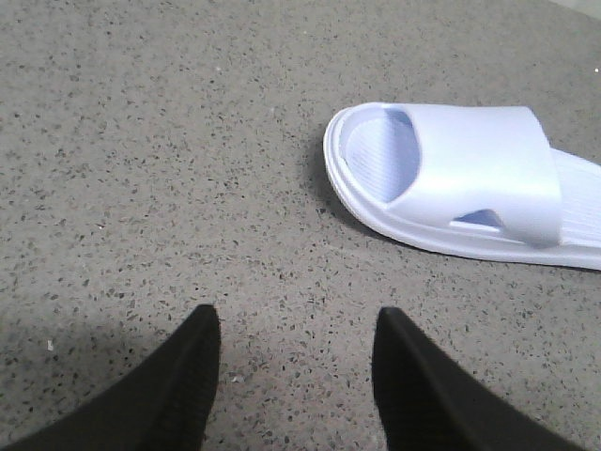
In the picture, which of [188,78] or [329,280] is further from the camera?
[188,78]

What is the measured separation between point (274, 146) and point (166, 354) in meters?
0.20

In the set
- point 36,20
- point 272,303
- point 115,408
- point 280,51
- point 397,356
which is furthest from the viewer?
point 280,51

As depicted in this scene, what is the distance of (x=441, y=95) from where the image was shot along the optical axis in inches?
14.10

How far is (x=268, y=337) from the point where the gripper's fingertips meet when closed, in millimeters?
103

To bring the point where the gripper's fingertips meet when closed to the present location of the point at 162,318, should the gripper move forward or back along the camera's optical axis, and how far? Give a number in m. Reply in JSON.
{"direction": "forward", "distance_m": 0.087}

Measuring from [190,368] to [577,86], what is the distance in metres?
0.47

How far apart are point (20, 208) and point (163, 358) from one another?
0.16m

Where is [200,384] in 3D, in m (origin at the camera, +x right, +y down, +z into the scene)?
(-0.020, 0.035, 0.092)

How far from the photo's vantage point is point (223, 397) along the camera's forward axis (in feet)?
0.64

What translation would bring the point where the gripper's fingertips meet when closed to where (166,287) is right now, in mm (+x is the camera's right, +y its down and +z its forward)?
(-61, 3, 94)

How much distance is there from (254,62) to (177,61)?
51 millimetres

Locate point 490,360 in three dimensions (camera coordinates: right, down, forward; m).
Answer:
(0.101, 0.081, 0.248)

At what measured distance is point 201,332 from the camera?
0.09 m

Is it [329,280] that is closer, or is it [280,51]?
[329,280]

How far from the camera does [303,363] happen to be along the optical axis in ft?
0.70

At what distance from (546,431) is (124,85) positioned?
0.844 ft

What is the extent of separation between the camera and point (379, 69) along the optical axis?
0.35 meters

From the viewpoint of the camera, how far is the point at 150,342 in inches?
7.75

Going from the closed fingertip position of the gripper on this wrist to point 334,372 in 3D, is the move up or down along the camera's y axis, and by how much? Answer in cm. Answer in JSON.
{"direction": "down", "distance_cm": 4.4}

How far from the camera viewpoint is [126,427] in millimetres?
64

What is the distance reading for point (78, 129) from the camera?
23.8 centimetres

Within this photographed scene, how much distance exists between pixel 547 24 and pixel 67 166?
47.9cm

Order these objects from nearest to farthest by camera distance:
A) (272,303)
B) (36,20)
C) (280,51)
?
1. (272,303)
2. (36,20)
3. (280,51)

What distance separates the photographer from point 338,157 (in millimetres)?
242

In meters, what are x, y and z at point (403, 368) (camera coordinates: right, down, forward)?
(0.020, 0.032, 0.093)

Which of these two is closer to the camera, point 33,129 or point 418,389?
point 418,389
